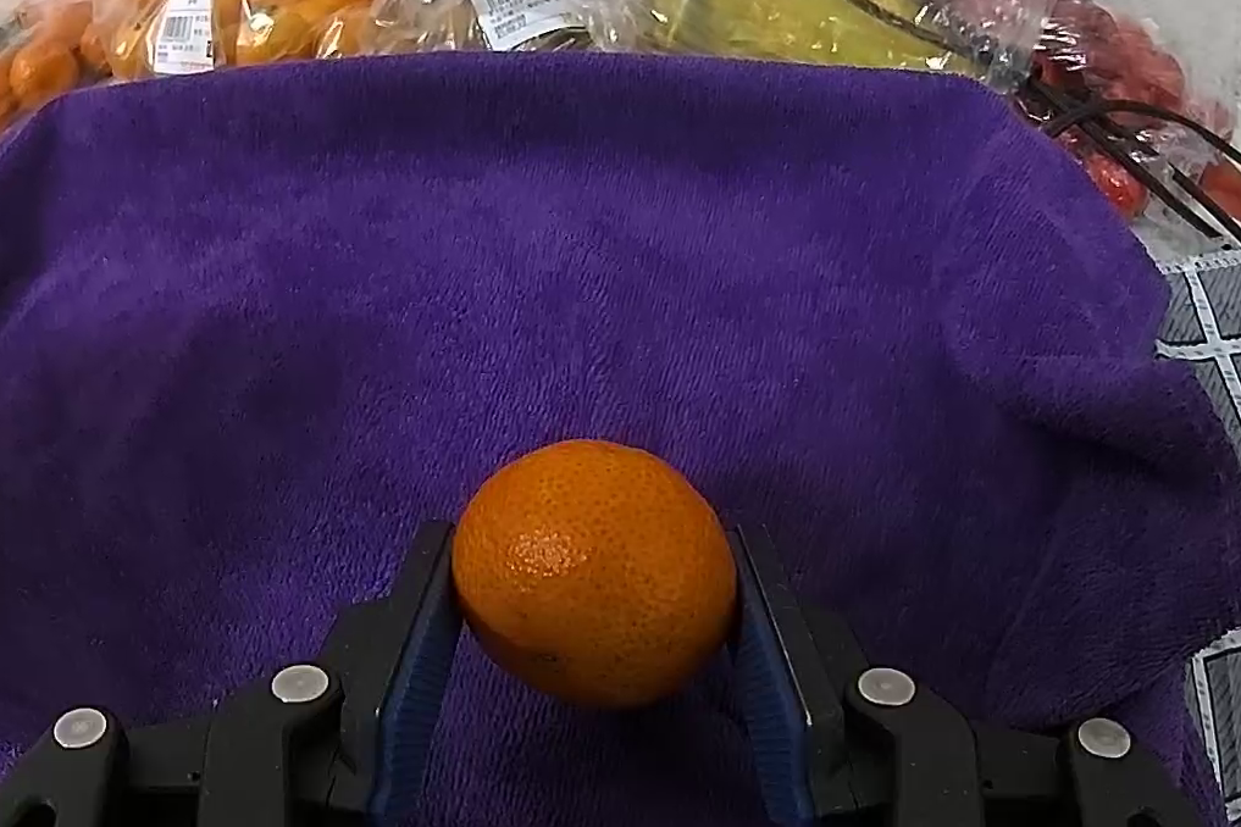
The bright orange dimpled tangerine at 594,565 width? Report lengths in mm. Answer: 41
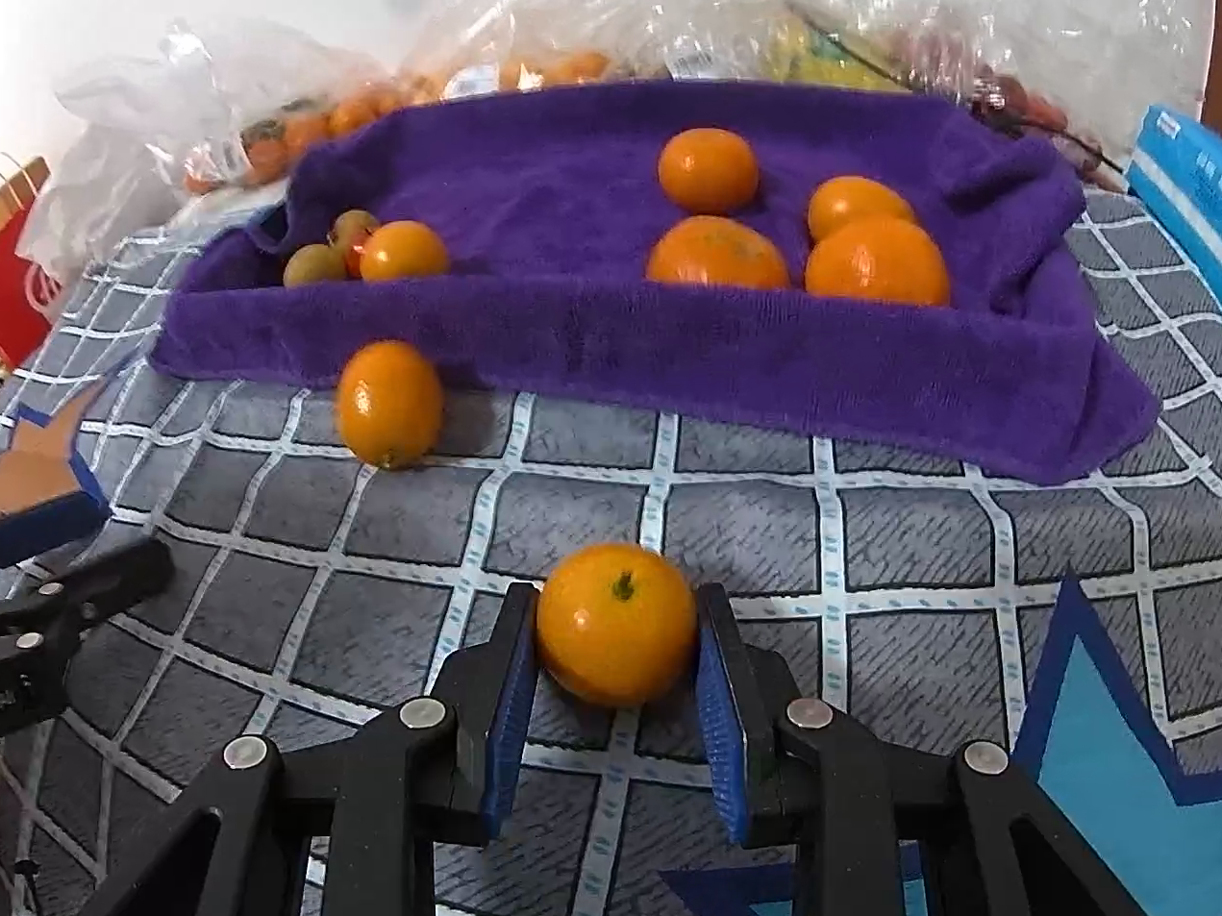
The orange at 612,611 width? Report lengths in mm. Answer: 29
